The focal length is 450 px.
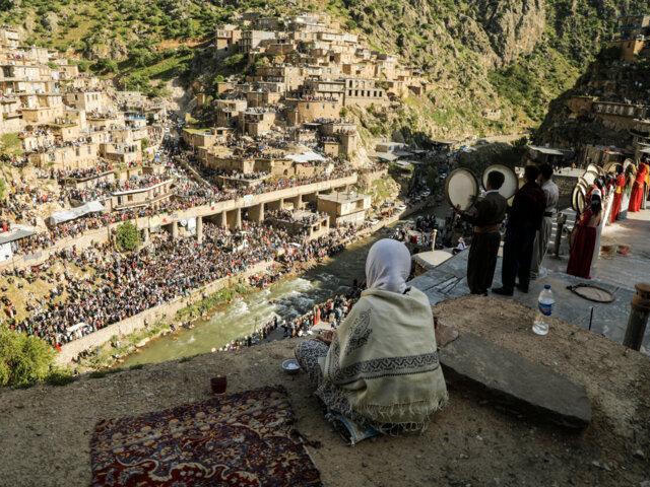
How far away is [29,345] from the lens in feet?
51.2

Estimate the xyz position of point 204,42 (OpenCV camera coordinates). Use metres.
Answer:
(-19.21, -32.14, 71.87)

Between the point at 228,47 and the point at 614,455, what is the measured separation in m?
68.8

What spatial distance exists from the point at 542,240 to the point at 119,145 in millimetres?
32588

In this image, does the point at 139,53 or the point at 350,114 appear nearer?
the point at 350,114

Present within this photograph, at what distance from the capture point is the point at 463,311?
623 cm

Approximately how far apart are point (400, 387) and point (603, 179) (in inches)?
347

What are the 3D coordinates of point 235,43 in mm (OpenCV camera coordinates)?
(-12672, -28231, 63530)

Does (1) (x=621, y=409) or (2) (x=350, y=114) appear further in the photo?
(2) (x=350, y=114)

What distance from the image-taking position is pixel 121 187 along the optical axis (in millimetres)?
28815

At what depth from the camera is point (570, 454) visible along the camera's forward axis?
3878 mm

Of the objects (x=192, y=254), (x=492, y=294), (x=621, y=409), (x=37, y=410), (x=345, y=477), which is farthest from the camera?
(x=192, y=254)

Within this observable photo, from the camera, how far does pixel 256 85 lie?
4963 cm

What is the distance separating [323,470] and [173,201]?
29.9 m

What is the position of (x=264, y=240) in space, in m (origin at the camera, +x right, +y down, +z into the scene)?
(-4.06, -0.17, 30.31)

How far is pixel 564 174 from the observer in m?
22.9

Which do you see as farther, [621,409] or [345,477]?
[621,409]

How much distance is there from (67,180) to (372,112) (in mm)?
36844

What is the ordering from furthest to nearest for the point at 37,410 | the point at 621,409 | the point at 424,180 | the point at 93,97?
the point at 424,180 → the point at 93,97 → the point at 37,410 → the point at 621,409

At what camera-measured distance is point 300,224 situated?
32.4 m

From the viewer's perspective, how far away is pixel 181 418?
467 centimetres

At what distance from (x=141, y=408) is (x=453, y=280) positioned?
208 inches

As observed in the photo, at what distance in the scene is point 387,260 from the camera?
378 centimetres
